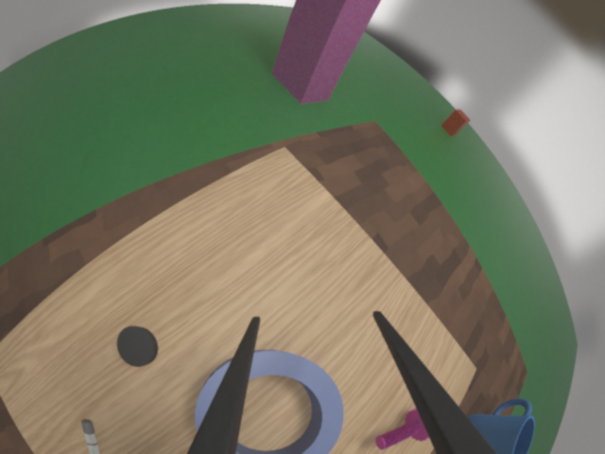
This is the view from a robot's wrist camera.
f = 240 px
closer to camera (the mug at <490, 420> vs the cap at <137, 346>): The cap.
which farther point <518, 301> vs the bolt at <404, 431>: Point <518, 301>.
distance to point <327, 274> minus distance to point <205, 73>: -55.2 inches.
